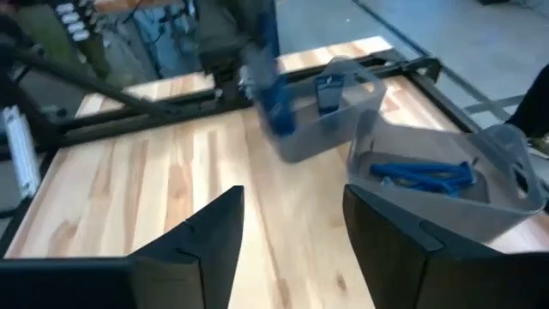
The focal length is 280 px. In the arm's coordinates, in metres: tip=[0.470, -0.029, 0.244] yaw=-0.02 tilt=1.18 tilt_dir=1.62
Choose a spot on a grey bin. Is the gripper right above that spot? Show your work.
Grey bin: pixel (479, 214)
Going straight down, the gripper lands: below the picture
Offset right in the picture ~ 0.179 m
Offset up in the picture ~ 0.102 m
Picture right, in the arm's axes = (cos(yaw), sin(yaw)) = (cos(-0.02), sin(-0.02)) = (1.000, -0.020)
Picture up, in the arm's axes = (-sin(yaw), cos(yaw)) = (0.020, 1.000)
Move = offset right * picture right + offset up * picture up = 0.179 * (1.000, -0.020) + 0.102 * (0.020, 1.000) = (0.181, 0.098) m
New position = tip + move = (0.470, -0.029) + (0.181, 0.098) = (0.651, 0.069) m
Distance to move = sqrt(0.181**2 + 0.098**2) = 0.206 m
Lined up (within 0.02 m)? 0.206 >= 0.02, so no
